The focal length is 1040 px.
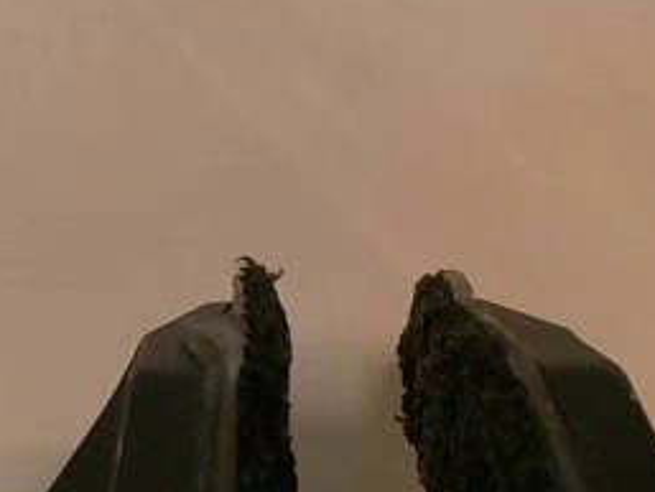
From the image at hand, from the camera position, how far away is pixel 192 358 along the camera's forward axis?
0.253ft

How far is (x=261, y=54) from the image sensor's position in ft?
0.524

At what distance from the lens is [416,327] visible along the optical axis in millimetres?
120

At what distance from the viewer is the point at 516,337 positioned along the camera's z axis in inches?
3.24

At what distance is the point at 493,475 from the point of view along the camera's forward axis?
0.075 metres

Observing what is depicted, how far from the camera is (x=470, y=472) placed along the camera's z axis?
8.0cm
